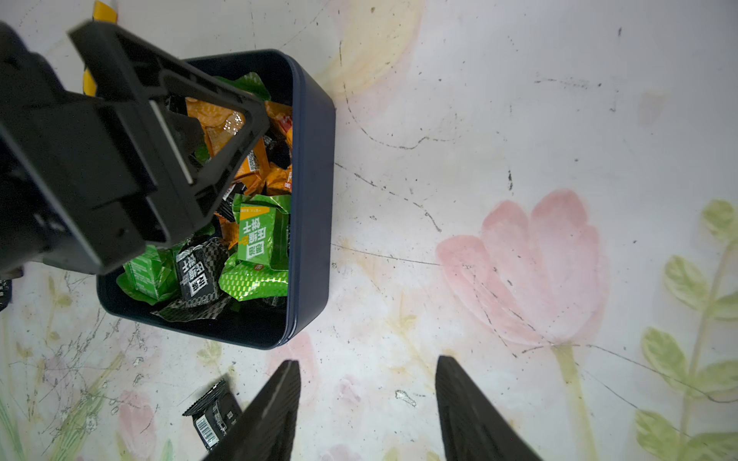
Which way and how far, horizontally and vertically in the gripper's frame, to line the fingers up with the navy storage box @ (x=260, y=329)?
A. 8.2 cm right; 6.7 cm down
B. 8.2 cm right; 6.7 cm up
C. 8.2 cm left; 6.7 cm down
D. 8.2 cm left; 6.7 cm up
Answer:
C.
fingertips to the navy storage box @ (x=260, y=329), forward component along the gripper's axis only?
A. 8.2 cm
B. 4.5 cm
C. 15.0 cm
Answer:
A.
